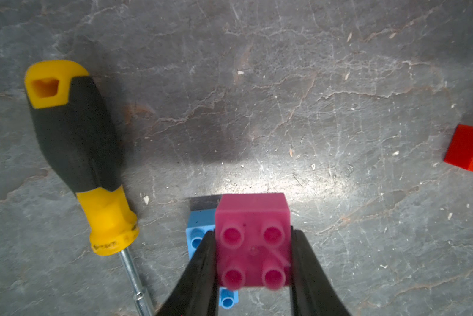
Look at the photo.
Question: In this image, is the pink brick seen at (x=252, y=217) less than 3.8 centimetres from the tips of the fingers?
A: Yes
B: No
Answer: A

